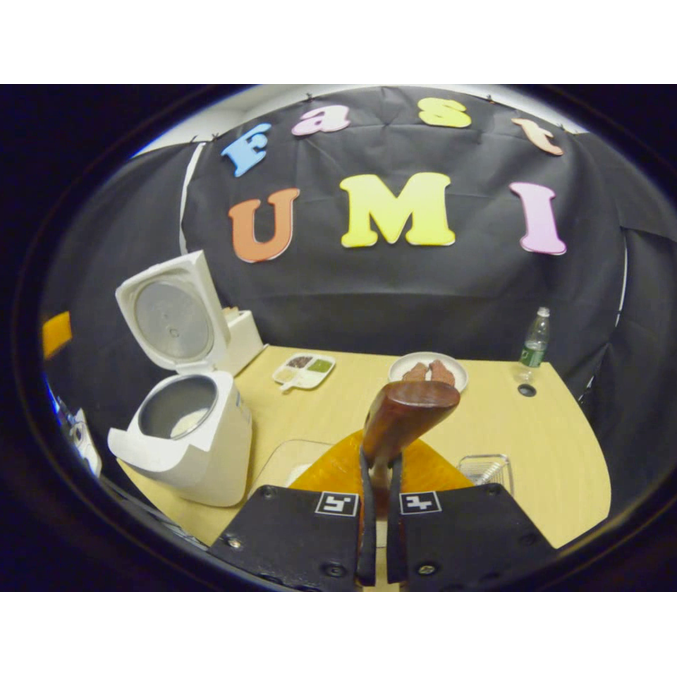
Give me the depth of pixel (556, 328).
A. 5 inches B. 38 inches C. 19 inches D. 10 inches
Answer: C. 19 inches
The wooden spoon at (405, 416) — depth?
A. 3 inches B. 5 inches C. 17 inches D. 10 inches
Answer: A. 3 inches
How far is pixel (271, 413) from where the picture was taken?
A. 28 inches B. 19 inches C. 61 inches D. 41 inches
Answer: B. 19 inches
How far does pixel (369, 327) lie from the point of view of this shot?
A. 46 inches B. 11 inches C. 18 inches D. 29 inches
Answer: D. 29 inches
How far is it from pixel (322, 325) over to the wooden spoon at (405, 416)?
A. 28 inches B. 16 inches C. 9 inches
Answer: A. 28 inches
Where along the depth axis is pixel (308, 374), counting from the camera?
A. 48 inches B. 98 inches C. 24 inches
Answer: C. 24 inches
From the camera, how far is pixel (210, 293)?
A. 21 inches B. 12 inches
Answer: B. 12 inches
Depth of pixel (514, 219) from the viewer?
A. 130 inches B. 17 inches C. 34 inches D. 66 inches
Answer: B. 17 inches
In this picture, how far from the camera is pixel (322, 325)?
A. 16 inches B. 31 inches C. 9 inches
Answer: B. 31 inches
